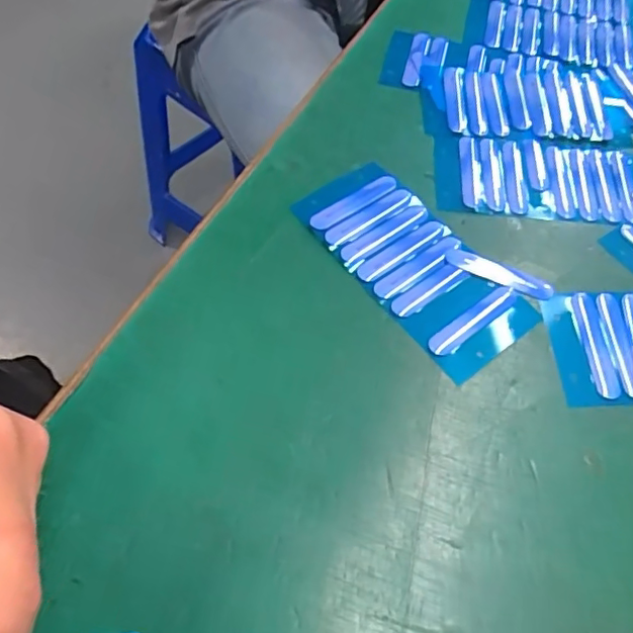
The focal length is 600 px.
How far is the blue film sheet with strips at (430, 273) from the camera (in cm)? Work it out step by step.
Edges: (344, 174), (509, 345)
True size ≈ 11.1 cm
Size in pixels = √((509 - 344)² + (345 - 174)²) = 238 px
Depth = focal length × true size / size in pixels = 600 × 11.1 / 238 = 28.0 cm
